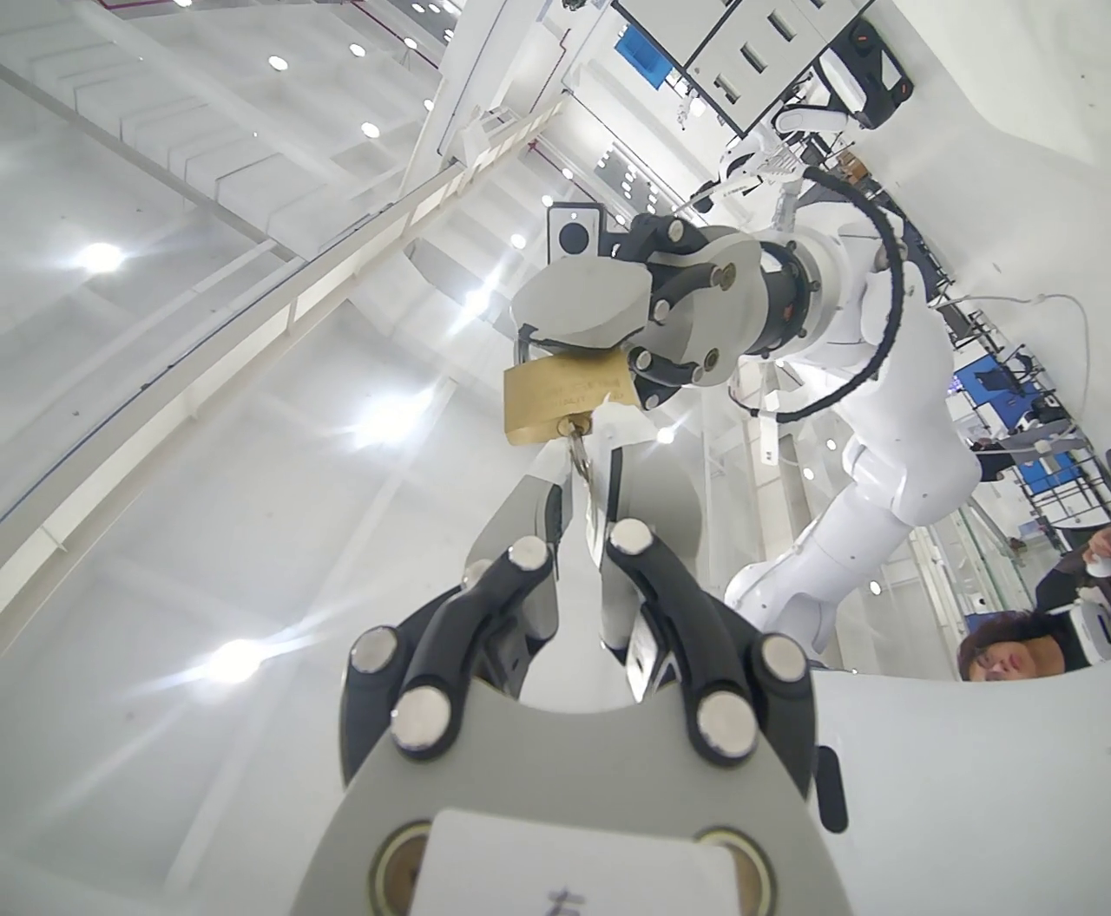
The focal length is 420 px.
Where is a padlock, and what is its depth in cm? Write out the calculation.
Pixel: (564, 391)
Edge pixels: (504, 411), (630, 373)
Size in pixels = √((630 - 504)² + (411 - 373)²) = 132 px
Real size ≈ 4.7 cm
Distance from the camera = focal length × real size / size in pixels = 420 × 4.7 / 132 = 15.0 cm
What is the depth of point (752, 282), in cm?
20.5
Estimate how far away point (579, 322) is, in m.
0.146
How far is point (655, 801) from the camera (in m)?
0.061
